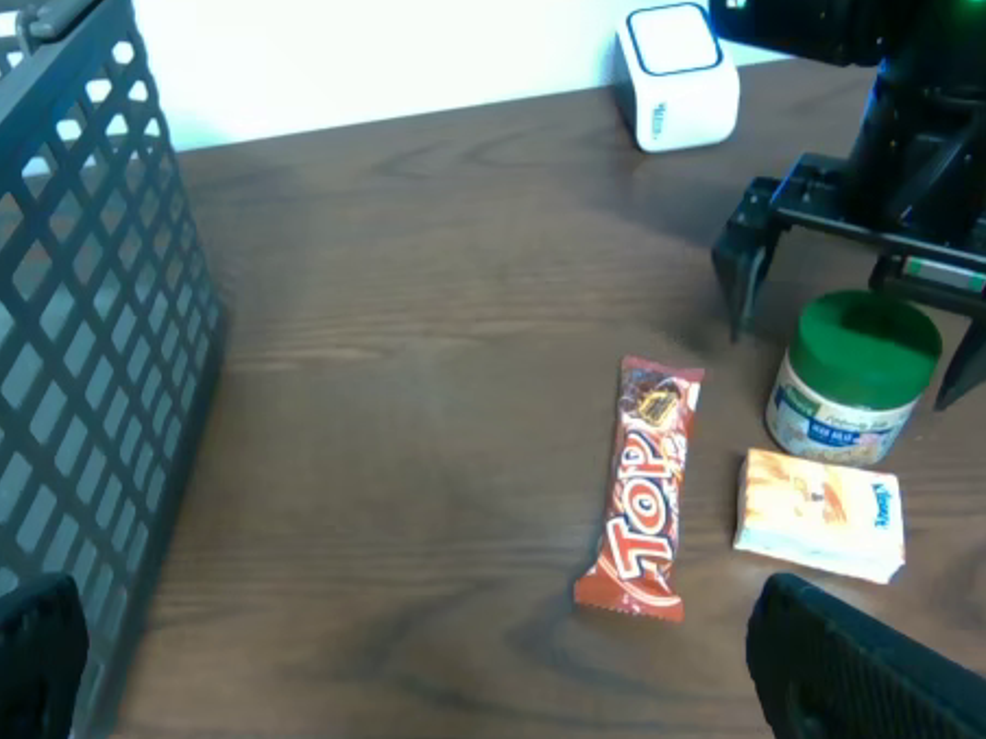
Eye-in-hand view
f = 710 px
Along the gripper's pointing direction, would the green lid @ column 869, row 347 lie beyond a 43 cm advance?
No.
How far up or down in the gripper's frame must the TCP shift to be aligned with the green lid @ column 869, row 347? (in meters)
0.080 m down.
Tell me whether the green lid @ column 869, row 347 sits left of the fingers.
No.
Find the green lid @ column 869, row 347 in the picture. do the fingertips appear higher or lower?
Lower.
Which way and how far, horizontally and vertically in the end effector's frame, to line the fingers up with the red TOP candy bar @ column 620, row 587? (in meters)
0.108 m to the right; 0.192 m down.
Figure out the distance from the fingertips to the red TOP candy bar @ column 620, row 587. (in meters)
Approximately 0.300 m.
